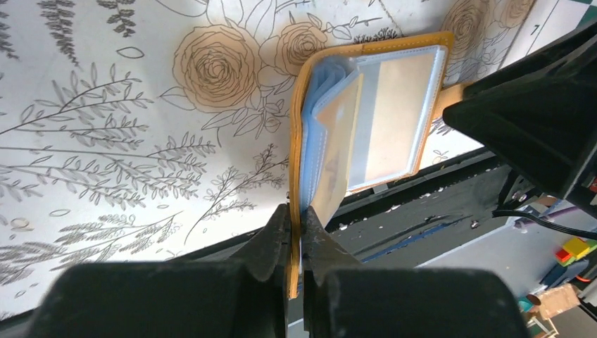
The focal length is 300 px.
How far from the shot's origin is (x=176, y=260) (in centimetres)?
20.0

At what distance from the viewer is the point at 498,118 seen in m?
0.162

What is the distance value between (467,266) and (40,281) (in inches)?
18.35

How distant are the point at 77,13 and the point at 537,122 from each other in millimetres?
203

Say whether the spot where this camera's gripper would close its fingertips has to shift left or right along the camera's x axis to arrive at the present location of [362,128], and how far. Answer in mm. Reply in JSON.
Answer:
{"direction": "right", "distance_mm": 40}

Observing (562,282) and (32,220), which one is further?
(562,282)

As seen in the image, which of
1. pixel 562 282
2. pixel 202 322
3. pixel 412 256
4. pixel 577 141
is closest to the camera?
pixel 202 322

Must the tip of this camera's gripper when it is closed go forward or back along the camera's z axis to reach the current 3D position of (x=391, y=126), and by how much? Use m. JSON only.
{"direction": "forward", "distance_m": 0.040}

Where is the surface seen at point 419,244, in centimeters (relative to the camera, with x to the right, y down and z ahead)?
(12.8, 7.7, 32.2)

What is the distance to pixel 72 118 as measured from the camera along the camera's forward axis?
5.01 inches

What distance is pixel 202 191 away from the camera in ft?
0.576

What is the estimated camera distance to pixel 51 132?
0.127 meters

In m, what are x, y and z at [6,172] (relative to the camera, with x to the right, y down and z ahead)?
(-0.127, 0.000, 0.130)

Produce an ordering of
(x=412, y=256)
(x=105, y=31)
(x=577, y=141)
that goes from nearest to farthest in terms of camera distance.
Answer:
(x=105, y=31) < (x=577, y=141) < (x=412, y=256)

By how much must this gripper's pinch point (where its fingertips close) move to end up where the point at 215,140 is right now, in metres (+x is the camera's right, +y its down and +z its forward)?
(-0.043, -0.035, 0.010)

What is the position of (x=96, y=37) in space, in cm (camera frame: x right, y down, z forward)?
(-7.8, -5.1, 11.4)

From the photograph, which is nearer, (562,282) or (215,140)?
(215,140)

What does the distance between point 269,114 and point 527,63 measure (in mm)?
143

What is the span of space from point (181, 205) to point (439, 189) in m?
0.220

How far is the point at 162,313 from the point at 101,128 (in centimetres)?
13.2

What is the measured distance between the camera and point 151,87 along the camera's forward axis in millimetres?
132

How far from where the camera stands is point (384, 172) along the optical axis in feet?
0.697

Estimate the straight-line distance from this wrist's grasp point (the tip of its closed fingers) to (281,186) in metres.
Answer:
0.050

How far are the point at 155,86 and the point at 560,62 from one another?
17.3 centimetres

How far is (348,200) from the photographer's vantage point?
242 millimetres

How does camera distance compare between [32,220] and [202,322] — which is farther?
[32,220]

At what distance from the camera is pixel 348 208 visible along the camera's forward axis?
0.819ft
